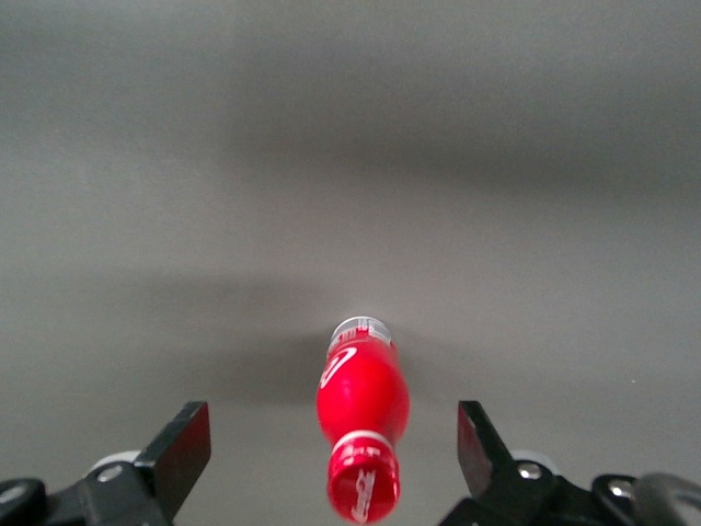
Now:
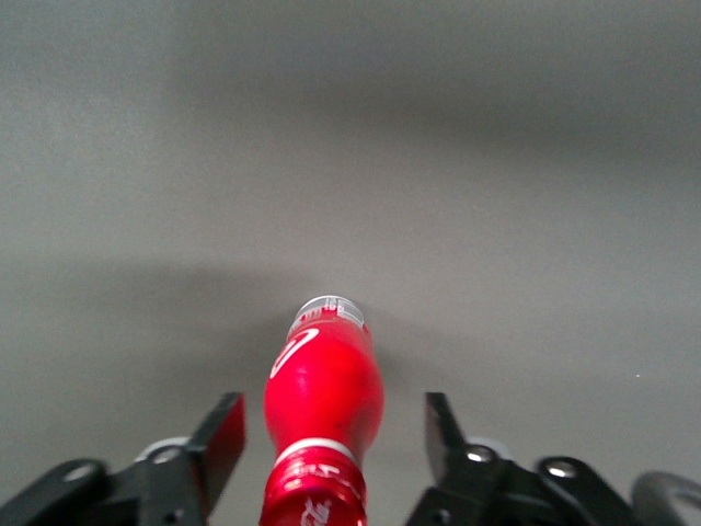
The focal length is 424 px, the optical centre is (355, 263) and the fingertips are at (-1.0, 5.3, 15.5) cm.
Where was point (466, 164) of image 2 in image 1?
[474, 203]
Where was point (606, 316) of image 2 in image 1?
[603, 328]
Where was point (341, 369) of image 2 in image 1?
[375, 380]
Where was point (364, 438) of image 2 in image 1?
[396, 431]
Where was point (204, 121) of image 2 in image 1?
[254, 173]
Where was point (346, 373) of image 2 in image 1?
[380, 382]
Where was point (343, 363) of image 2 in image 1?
[377, 374]
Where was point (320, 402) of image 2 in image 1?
[362, 405]
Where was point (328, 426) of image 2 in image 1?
[369, 422]
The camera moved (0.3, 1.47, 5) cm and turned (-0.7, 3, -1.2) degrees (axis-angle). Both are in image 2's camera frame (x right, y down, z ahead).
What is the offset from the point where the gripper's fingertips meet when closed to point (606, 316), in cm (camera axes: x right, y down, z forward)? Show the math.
Match in image 1: (603, 328)
Lens distortion: small
With the camera's turn undone = (603, 328) rotated by (0.7, -3, 1.2) degrees = (572, 326)
Parallax in x = 572 - 606 = -34 px
Pixels from centre = 572 - 355 = 217 px
Depth = (focal length × move right - pixels from centre × move ahead) / parallax = (424 × 0.3 - 217 × 5) / (-34) = (127.2 - 1085) / (-34) = -957.8 / (-34) = 28.2 cm
Right of the camera ≈ 16.9 cm
Down from the camera ≈ 3.5 cm
Offset = (right, down, depth) - fingertips = (16.9, 3.5, 28.2) - (-1.0, 5.3, 15.5) = (17.9, -1.8, 12.7) cm
Between the fingers? no
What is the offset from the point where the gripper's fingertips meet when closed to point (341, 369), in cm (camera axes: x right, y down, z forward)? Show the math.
Match in image 1: (375, 380)
Lens distortion: small
With the camera's turn undone = (375, 380) rotated by (0.7, -3, 1.2) degrees = (350, 374)
Parallax in x = 350 - 341 = 9 px, too small to triangulate
Estimated depth ≈ 15.7 cm
Right of the camera = (x - centre x) × depth / focal length = (341 - 355) × 15.7 / 424 = -0.5 cm
Down from the camera = (y - centre y) × depth / focal length = (369 - 263) × 15.7 / 424 = 3.9 cm
Offset = (right, down, depth) - fingertips = (-0.5, 3.9, 15.7) - (-1.0, 5.3, 15.5) = (0.5, -1.4, 0.2) cm
Between the fingers? maybe
